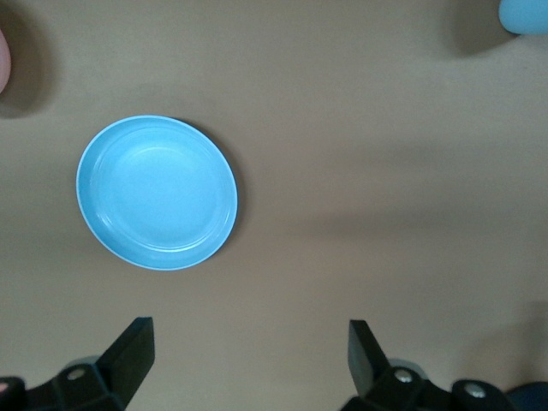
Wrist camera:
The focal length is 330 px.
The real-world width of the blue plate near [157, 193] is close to twenty centimetres.
